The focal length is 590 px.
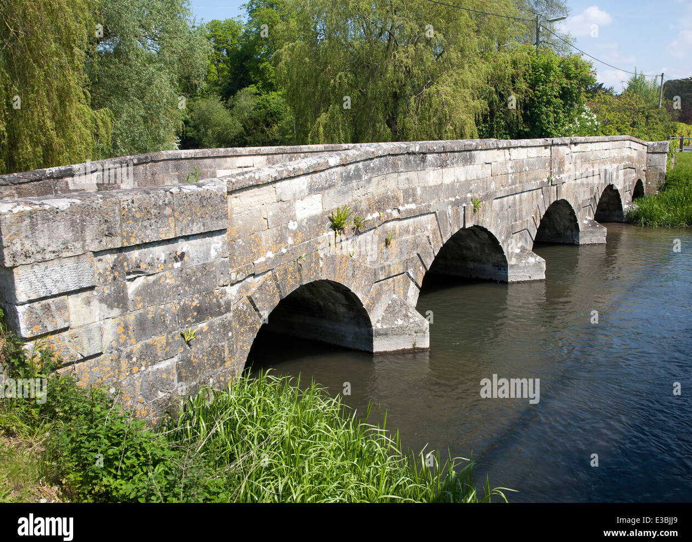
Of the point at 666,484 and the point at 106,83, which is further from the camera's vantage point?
the point at 106,83

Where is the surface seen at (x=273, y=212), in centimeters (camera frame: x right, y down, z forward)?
(-80, -65, 658)

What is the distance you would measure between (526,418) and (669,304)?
5884 millimetres

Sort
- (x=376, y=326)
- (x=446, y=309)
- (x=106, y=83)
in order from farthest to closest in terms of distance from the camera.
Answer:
(x=106, y=83) > (x=446, y=309) > (x=376, y=326)

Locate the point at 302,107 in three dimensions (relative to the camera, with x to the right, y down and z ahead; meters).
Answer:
(-1.42, -5.41, 19.64)

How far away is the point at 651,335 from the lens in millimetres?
9735

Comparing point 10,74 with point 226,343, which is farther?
point 10,74

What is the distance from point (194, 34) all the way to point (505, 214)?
505 inches

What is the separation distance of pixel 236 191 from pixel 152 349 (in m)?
1.81

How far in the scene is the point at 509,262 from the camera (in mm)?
12858

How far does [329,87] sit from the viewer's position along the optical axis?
19.1m

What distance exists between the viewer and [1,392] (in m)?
4.14

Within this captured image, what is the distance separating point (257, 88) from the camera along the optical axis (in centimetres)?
3759

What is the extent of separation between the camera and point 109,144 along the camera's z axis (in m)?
13.8

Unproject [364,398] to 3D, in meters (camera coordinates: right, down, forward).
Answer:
(0.23, 1.62, 7.56)

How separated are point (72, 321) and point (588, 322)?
867 centimetres

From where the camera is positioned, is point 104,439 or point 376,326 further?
point 376,326

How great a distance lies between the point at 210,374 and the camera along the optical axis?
580cm

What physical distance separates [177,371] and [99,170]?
15.1 feet

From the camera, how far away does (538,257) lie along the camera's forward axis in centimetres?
1325

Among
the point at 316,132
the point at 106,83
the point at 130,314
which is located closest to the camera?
the point at 130,314

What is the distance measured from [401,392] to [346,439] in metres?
2.36

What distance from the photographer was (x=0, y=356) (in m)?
4.16
